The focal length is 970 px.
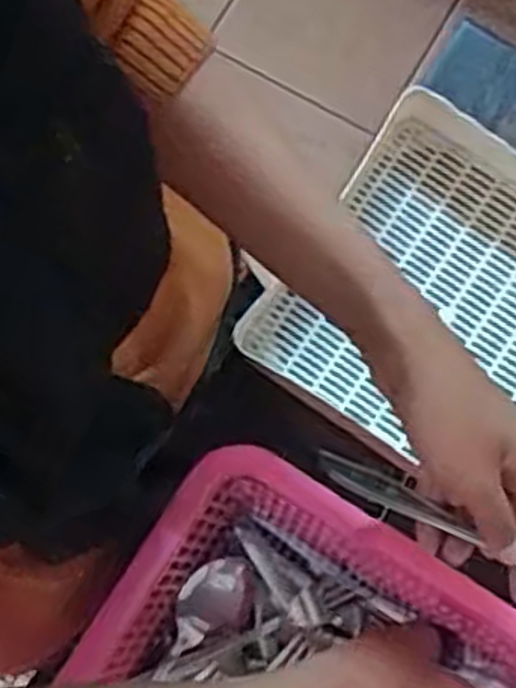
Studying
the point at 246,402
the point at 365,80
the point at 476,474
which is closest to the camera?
the point at 476,474

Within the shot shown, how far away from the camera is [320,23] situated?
4.903 ft

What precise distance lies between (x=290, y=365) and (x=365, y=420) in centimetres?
5.8

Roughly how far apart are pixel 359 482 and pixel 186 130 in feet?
0.635

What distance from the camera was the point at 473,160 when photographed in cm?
67.0

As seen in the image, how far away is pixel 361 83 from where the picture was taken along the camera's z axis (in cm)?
153.4

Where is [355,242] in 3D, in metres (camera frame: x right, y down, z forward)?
(0.042, -0.044, 0.413)

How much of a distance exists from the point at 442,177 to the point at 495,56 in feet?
0.332

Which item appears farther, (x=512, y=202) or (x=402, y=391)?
(x=512, y=202)

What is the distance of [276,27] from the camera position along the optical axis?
1.527 meters

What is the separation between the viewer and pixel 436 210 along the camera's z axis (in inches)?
27.34

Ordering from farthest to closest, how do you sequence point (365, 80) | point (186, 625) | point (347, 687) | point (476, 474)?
point (365, 80)
point (186, 625)
point (347, 687)
point (476, 474)

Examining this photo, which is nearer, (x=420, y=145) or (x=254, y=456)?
(x=254, y=456)

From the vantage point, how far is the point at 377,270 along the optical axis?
1.359 feet

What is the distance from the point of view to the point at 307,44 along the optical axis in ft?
5.020

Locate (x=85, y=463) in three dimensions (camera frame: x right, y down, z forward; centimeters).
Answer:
(-8.0, 5.6, 45.9)

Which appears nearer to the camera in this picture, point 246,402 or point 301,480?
point 301,480

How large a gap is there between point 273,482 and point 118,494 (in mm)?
97

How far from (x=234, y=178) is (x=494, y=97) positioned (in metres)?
0.350

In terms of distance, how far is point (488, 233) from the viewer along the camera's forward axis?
68.5 centimetres

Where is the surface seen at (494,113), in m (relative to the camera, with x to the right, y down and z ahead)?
(0.172, -0.167, 0.695)

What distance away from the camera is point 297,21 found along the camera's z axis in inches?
59.29

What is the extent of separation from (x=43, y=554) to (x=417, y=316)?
0.662 ft
